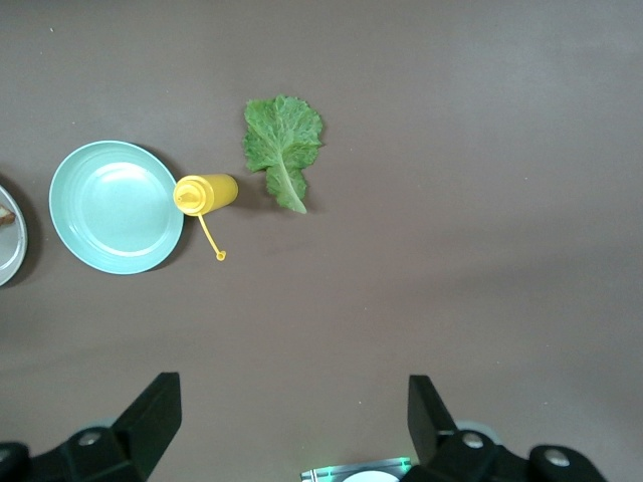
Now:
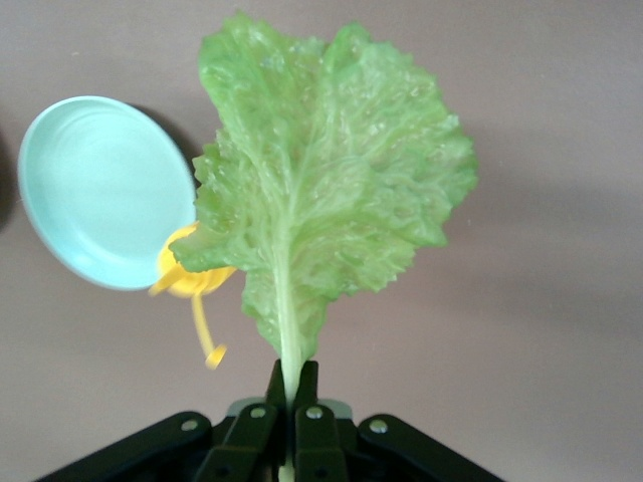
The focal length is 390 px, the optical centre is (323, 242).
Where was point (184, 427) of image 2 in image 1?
on the gripper
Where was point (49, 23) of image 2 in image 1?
[53, 109]
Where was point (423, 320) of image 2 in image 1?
[348, 224]
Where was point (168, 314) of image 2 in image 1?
[177, 287]
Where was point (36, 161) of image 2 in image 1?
[60, 201]
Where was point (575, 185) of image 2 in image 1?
[399, 108]
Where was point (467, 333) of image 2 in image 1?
[378, 222]
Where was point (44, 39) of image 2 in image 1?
[51, 120]
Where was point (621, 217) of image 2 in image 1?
[431, 118]
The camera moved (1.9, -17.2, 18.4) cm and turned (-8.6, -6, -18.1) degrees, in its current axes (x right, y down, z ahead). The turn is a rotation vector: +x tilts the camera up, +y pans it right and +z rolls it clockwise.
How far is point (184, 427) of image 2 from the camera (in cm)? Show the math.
Same point in image 1: it moves with the camera, so can't triangulate
Depth by eye: about 10.7 cm
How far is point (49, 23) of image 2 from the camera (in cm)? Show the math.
Same point in image 1: (53, 109)
Lens distortion: small
Corrected for the turn = (53, 109) rotated by (8.6, 6, 18.1) degrees = (154, -24)
Shift in x = 154 - 49 = 105 px
Pixels from centre = 154 - 323 = -169 px
Depth = (focal length * move right - pixels from centre * move ahead) / shift = (390 * 1.9 - (-169) * 18.4) / 105 = (741 - (-3109.6)) / 105 = 3850.6 / 105 = 36.7 cm
